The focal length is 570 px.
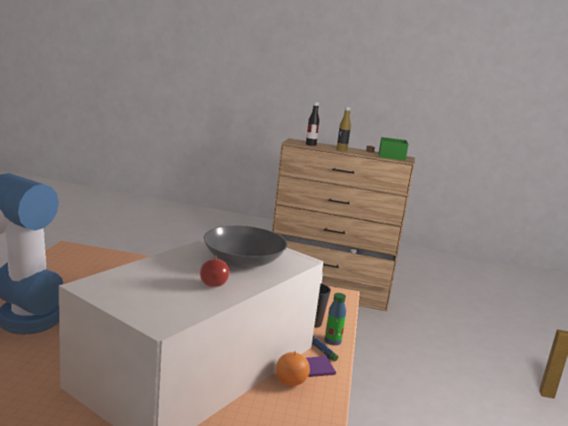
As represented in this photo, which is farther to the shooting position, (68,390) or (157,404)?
(68,390)

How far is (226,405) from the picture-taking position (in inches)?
45.87

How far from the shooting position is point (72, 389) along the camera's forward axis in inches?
44.64

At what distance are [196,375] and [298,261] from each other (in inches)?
15.30

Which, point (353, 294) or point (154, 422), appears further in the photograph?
point (353, 294)

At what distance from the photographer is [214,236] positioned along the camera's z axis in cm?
132.9

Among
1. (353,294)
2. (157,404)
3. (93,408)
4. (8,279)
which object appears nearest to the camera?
(157,404)

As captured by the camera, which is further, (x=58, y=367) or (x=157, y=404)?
(x=58, y=367)

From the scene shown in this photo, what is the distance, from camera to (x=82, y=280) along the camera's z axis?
1120 mm

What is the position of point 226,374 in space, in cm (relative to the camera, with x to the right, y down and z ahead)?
(-11.3, 31.9, 113.4)

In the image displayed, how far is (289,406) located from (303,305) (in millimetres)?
235

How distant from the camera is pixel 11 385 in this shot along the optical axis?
115.1 cm

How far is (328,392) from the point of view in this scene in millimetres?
1245

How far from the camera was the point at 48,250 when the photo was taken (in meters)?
1.79

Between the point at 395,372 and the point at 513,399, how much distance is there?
0.52m

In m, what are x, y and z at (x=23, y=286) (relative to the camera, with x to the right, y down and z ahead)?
(-0.592, 0.166, 1.301)

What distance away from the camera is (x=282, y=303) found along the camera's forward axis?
123.9 centimetres

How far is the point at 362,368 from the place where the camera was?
8.594 feet

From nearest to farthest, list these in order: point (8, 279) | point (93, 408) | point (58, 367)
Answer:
point (93, 408), point (58, 367), point (8, 279)

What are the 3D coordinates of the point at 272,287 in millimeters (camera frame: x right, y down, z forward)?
(-23, 154, 1187)

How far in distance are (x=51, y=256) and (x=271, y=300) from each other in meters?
0.88

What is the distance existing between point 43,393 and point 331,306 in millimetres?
670

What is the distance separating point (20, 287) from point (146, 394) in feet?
1.63
